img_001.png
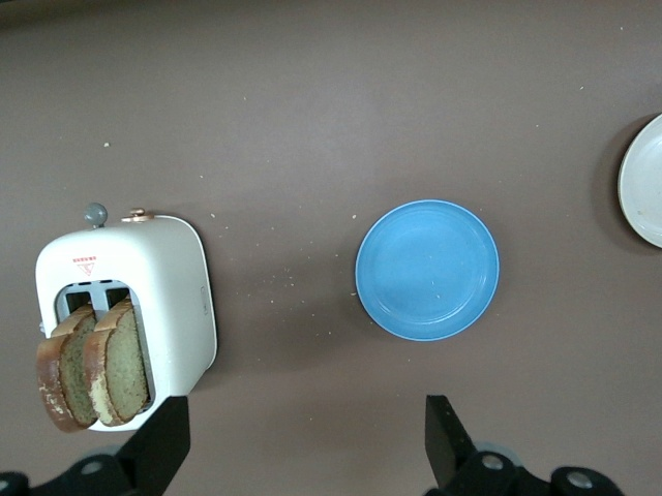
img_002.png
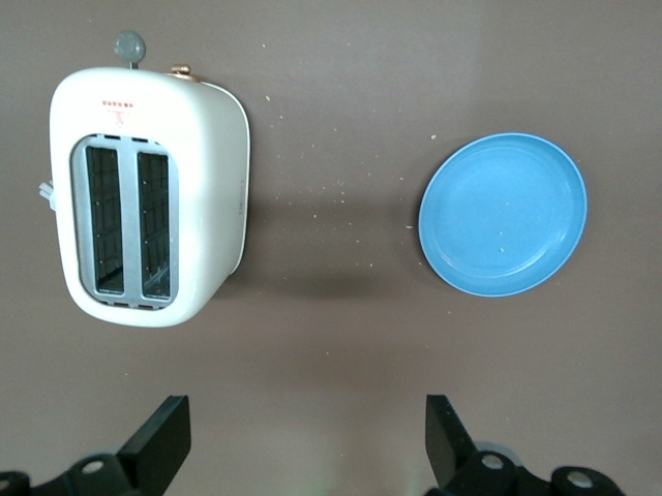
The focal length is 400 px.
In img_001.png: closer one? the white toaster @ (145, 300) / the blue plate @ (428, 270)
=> The white toaster.
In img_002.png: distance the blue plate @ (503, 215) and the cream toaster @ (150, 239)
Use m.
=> 0.395 metres.
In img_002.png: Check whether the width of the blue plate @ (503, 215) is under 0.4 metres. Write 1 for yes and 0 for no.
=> 1
